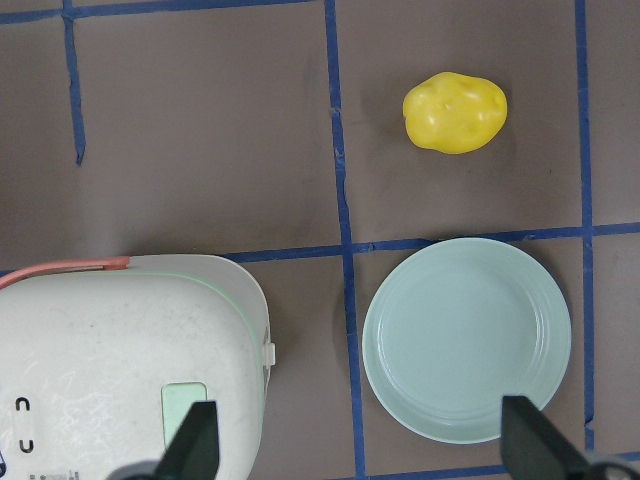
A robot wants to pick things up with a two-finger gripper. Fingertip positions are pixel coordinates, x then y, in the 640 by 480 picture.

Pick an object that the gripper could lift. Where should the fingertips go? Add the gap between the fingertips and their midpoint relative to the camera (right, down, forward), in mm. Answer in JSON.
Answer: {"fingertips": [[439, 164], [459, 67]], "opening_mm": 89, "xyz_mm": [117, -113, 427]}

